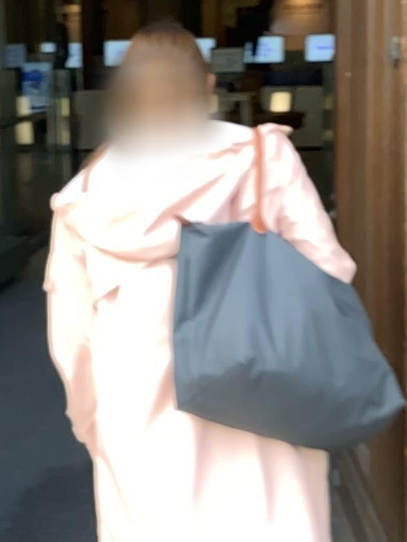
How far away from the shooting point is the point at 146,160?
1.95 metres

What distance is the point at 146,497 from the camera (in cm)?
179

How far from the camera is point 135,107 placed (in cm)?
208

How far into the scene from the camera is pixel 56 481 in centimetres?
417

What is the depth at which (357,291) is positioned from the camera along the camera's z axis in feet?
8.13

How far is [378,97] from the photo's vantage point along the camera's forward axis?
7.85ft

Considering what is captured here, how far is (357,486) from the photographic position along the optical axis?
2592mm

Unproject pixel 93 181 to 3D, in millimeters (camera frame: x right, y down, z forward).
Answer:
(-188, -154, 1930)

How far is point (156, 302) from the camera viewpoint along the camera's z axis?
185cm

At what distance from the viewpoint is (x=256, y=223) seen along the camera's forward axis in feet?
6.20
